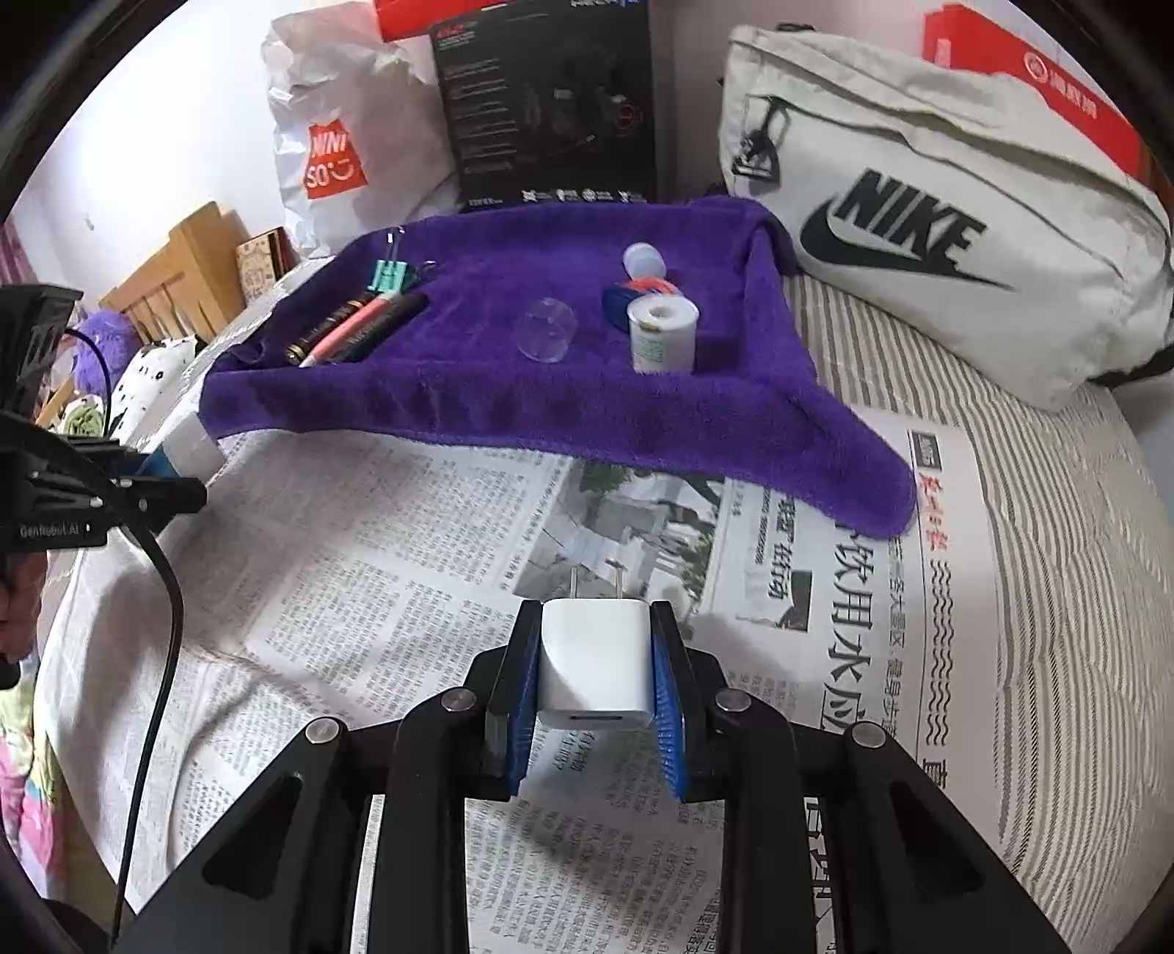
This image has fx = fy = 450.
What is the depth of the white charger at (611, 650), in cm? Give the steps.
True span ≈ 2.5 cm
Edge pixels: (541, 650), (651, 650)
Span in the image = 651 - 541 = 110 px
Distance from the camera = focal length × true span / span in the image = 450 × 2.5 / 110 = 10.2 cm
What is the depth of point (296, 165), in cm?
30.8
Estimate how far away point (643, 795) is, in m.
0.102
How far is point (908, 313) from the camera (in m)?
0.219
